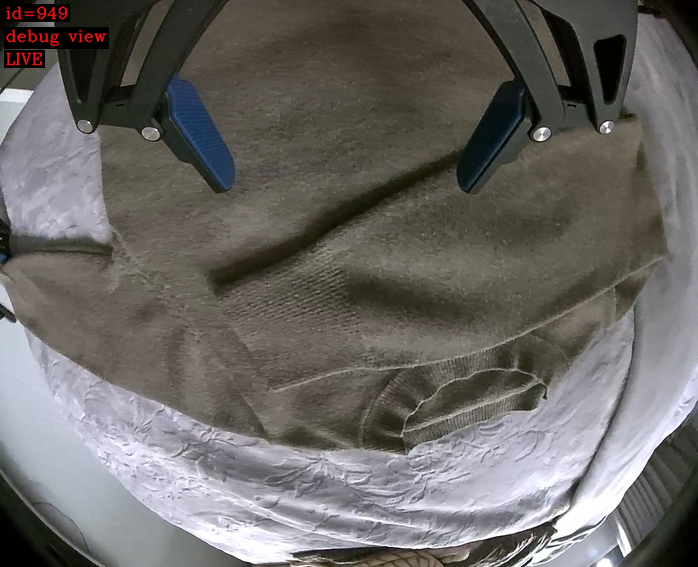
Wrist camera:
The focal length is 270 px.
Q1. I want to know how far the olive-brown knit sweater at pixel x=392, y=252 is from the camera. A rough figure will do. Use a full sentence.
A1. The range from the camera to the olive-brown knit sweater at pixel x=392, y=252 is 0.14 metres.

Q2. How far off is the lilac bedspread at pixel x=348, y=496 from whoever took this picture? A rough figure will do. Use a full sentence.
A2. Looking through the camera, the lilac bedspread at pixel x=348, y=496 is about 0.20 metres away.

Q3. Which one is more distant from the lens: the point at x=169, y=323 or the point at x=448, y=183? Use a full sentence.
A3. Between the point at x=448, y=183 and the point at x=169, y=323, the one that lies farther from the camera is the point at x=169, y=323.

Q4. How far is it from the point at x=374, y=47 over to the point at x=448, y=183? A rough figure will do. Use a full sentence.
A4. The point at x=374, y=47 and the point at x=448, y=183 are 0.09 metres apart.

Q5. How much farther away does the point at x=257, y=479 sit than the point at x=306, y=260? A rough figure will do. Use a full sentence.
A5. The camera's distance to the point at x=257, y=479 is greater than its distance to the point at x=306, y=260 by 0.05 metres.

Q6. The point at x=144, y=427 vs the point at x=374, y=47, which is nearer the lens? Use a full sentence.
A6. Between the point at x=374, y=47 and the point at x=144, y=427, the nearer to the camera turns out to be the point at x=374, y=47.

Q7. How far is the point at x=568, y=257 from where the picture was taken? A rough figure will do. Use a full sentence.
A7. From the lens, the point at x=568, y=257 is about 0.14 metres away.

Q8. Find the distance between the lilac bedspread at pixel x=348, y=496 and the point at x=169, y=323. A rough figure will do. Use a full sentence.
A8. The Euclidean distance from the lilac bedspread at pixel x=348, y=496 to the point at x=169, y=323 measures 0.23 metres.

